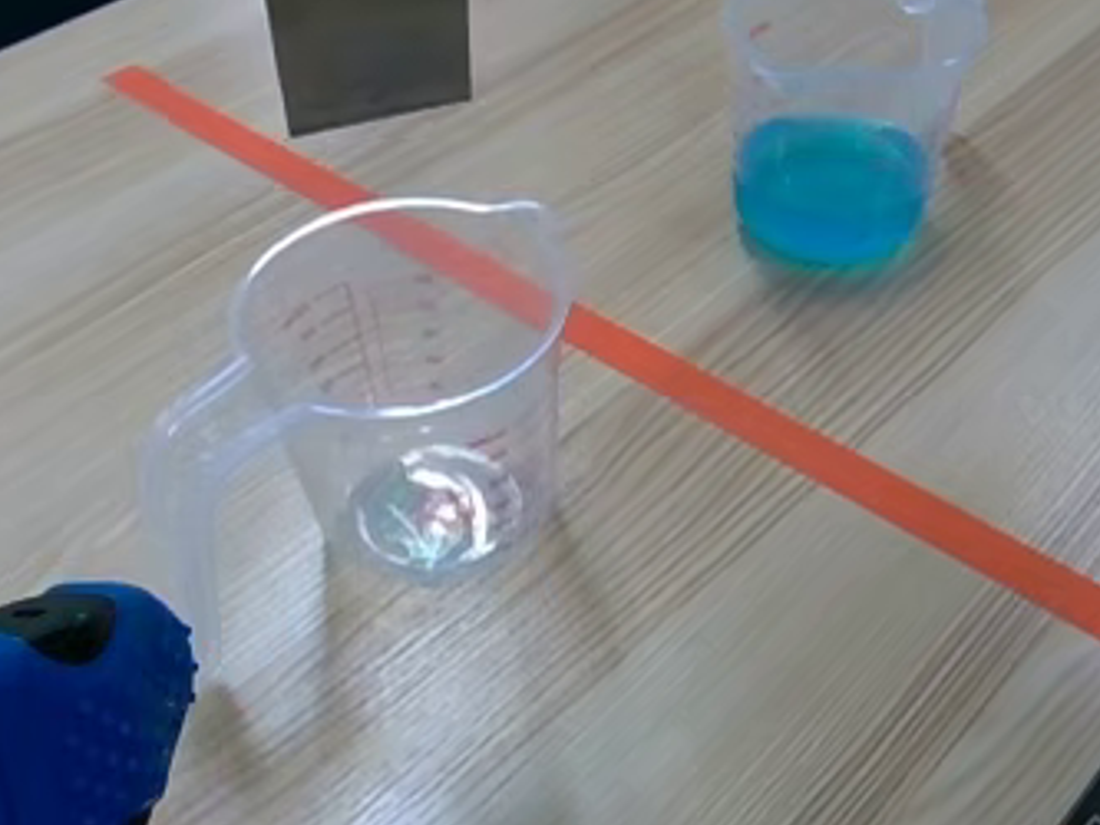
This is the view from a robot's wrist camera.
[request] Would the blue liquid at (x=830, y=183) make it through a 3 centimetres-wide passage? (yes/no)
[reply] No.
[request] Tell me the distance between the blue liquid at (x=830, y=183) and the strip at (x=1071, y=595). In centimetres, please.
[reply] 17.9 centimetres.
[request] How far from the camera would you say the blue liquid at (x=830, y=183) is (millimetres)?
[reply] 473 millimetres.
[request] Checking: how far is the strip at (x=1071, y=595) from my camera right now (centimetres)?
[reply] 39.6 centimetres.
